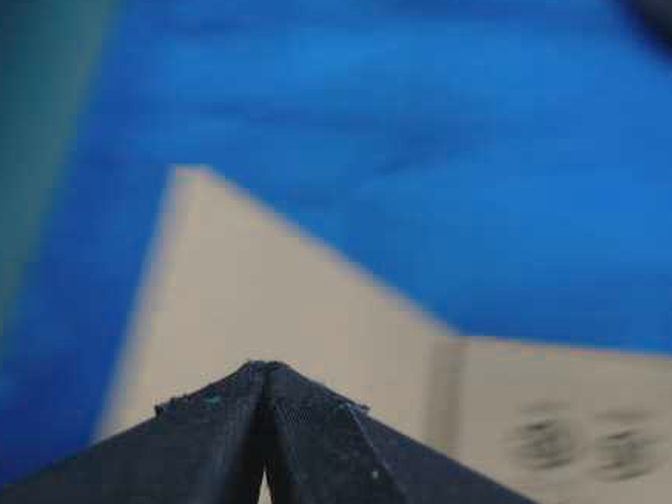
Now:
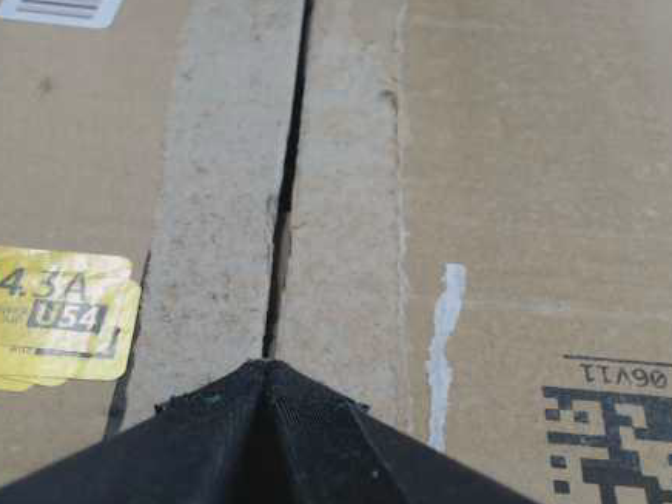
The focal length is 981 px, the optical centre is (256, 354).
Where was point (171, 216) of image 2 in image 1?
out of view
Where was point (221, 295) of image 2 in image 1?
out of view
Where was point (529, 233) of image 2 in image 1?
out of view
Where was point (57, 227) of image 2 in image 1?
out of view
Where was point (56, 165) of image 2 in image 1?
out of view
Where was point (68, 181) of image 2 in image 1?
out of view
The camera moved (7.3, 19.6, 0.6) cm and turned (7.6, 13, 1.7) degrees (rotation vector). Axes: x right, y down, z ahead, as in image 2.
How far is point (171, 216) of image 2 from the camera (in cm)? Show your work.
Match in image 1: out of view, so can't triangulate
Depth by eye ≈ 19.4 cm
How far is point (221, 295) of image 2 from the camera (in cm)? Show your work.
Match in image 1: out of view, so can't triangulate
Depth by eye ≈ 18.6 cm
